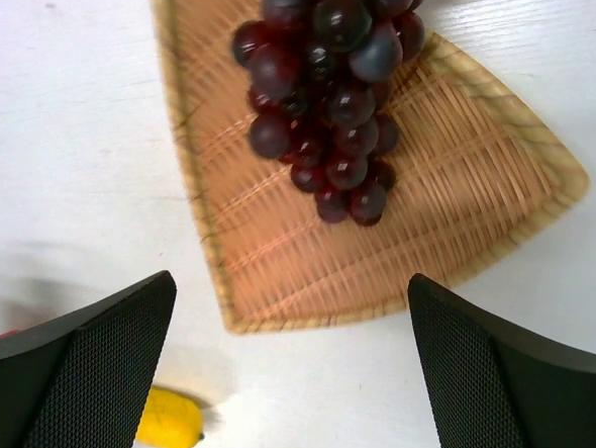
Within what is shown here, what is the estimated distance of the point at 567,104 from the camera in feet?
0.647

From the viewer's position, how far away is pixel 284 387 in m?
0.341

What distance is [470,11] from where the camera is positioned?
0.199 metres

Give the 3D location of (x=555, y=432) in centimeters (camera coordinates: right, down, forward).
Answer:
(4.1, 3.3, 6.1)

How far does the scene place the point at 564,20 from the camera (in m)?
0.187

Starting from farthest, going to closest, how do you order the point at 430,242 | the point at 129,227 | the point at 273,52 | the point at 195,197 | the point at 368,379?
the point at 129,227 > the point at 368,379 > the point at 195,197 > the point at 430,242 > the point at 273,52

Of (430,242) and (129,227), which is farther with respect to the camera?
(129,227)

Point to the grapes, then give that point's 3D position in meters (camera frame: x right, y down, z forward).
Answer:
[327, 97], at (0.012, -0.051, 0.160)

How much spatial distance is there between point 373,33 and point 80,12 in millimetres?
244

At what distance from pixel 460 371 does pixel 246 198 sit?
194 mm

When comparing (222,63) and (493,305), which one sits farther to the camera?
(493,305)

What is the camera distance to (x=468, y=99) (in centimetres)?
18.9

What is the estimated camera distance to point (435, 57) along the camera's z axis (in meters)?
0.184

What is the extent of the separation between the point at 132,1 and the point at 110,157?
11.6 cm

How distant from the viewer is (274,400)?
1.154ft

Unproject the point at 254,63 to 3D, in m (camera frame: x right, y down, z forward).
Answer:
(-0.016, -0.060, 0.149)

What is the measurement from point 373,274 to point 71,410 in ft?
0.640

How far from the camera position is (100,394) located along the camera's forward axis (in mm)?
97
